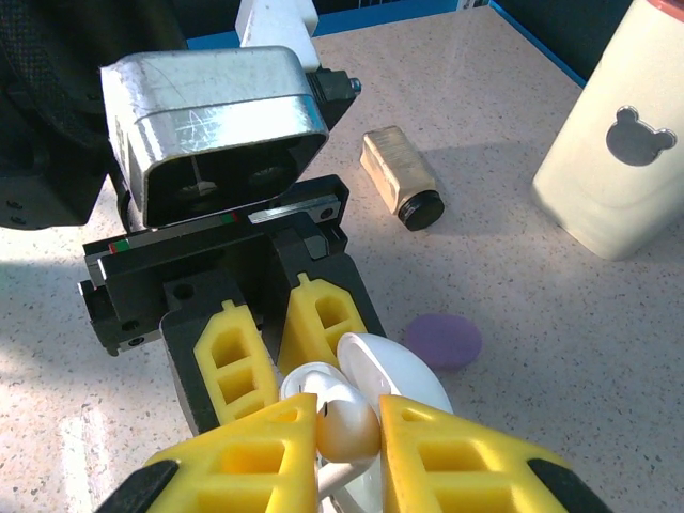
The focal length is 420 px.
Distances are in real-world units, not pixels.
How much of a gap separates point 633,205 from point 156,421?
41.7cm

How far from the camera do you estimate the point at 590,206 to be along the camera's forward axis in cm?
38.2

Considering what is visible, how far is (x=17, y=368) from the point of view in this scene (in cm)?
32.0

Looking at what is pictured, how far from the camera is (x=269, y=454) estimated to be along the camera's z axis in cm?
7.1

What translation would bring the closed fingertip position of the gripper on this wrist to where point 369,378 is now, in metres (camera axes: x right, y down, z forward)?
(0.006, -0.003, 0.021)

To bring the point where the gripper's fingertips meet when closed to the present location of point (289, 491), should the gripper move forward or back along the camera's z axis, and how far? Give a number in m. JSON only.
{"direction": "back", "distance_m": 0.037}

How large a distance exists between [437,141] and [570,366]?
274 millimetres

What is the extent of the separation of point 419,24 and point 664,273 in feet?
1.529

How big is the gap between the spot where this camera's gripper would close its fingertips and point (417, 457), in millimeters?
31

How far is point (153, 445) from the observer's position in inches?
11.65

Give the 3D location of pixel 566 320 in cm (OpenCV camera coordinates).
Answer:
(19.7, 5.2, 36.6)

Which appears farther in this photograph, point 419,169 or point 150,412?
point 419,169

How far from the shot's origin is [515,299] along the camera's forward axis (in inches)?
14.76

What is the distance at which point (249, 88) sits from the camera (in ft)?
0.288

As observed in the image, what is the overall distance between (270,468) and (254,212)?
92 millimetres

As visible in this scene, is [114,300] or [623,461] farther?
[623,461]

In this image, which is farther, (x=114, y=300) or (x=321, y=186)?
(x=321, y=186)

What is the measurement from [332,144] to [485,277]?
0.722 ft

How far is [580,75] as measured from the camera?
1.912 ft

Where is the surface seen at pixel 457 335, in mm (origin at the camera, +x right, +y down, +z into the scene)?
(90, 58, 328)

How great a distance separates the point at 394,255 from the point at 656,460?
25.4 centimetres

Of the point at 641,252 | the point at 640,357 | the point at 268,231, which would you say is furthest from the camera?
the point at 641,252

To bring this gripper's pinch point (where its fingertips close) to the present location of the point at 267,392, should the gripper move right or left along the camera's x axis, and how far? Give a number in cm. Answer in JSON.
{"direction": "left", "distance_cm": 2.3}

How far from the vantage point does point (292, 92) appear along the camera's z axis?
3.60 inches

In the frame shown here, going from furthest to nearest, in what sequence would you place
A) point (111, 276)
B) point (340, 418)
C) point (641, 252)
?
1. point (641, 252)
2. point (111, 276)
3. point (340, 418)

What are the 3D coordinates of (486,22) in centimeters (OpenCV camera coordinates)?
(21.7, -36.0, 62.7)

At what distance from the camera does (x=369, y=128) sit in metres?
0.486
